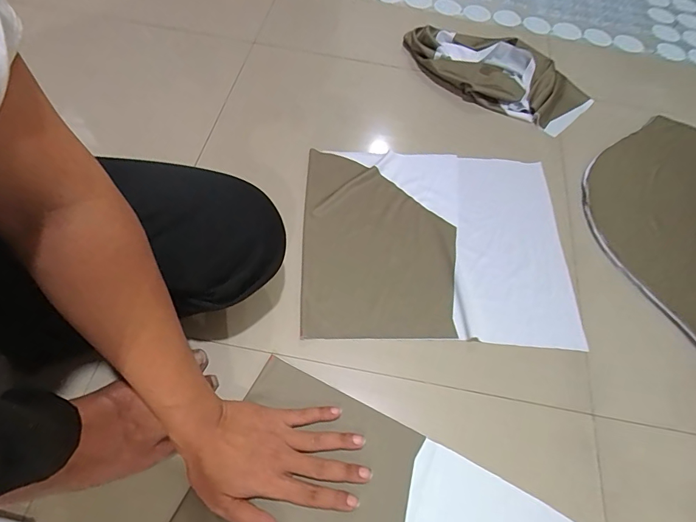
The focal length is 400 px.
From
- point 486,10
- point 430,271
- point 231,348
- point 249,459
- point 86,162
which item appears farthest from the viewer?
point 486,10

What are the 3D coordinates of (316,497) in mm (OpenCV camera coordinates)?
(-32, 244, 416)

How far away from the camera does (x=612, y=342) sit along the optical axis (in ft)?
1.746

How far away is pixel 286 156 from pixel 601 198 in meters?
0.522

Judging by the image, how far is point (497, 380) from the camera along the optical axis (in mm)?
501

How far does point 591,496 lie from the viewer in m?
0.452

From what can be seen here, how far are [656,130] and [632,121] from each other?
0.044 meters

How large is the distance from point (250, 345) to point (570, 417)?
399 millimetres

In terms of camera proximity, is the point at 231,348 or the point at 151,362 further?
the point at 231,348

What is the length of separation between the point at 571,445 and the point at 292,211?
1.552 ft

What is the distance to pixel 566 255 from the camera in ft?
1.986

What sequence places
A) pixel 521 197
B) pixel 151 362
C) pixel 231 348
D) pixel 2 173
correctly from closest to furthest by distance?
pixel 2 173, pixel 151 362, pixel 231 348, pixel 521 197

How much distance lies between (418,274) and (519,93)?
0.425 metres

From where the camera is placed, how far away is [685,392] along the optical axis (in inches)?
19.66

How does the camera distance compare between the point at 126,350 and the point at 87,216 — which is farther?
the point at 126,350

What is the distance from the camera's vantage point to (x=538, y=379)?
1.654ft

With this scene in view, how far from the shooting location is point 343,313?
0.536 m

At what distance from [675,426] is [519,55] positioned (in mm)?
646

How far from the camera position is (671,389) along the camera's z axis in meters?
0.500

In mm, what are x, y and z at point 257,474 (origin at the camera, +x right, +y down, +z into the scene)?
(-92, 216, 408)

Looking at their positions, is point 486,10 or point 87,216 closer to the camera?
point 87,216

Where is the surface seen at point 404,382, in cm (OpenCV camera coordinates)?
(7.0, 15.0, 49.5)

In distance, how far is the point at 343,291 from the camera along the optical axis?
55.0 cm
